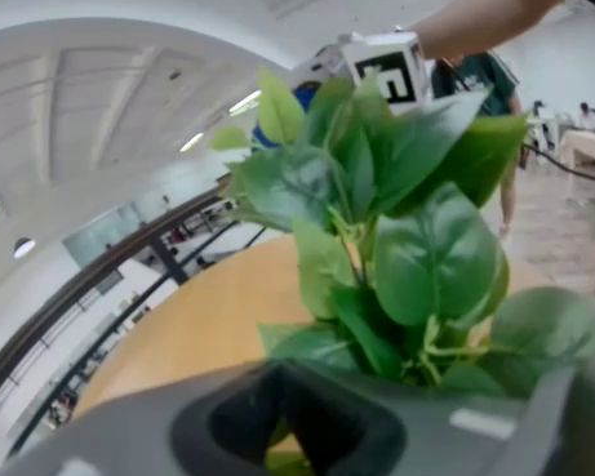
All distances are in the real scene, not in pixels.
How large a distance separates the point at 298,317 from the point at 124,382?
411 millimetres

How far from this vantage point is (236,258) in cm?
63.4

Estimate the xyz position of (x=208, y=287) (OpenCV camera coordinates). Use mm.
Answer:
(-260, 140, 517)

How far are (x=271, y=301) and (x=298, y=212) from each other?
289mm

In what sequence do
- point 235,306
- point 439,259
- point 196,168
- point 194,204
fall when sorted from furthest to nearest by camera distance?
point 196,168
point 194,204
point 235,306
point 439,259

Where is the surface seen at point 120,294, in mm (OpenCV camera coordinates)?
(-3711, 1096, 3016)

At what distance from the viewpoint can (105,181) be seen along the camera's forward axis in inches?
124.56

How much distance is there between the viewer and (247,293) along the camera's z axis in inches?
16.69

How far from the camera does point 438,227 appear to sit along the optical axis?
0.225ft

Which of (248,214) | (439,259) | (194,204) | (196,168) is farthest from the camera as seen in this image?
(196,168)

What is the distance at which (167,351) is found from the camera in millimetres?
312

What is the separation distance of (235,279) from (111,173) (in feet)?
17.029

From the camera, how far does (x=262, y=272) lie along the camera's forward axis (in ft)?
1.606

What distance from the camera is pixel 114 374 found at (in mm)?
272

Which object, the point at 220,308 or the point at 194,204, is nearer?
the point at 220,308

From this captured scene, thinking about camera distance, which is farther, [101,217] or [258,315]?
[101,217]

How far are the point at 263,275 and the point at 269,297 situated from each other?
0.098 m

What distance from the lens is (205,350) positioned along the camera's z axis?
0.294 metres

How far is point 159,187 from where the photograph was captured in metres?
4.297

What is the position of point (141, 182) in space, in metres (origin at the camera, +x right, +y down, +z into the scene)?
(-3.798, -1.503, 3.927)

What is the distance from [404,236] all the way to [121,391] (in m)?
0.532

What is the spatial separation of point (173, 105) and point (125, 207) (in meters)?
2.610

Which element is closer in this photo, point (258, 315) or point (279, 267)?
point (258, 315)
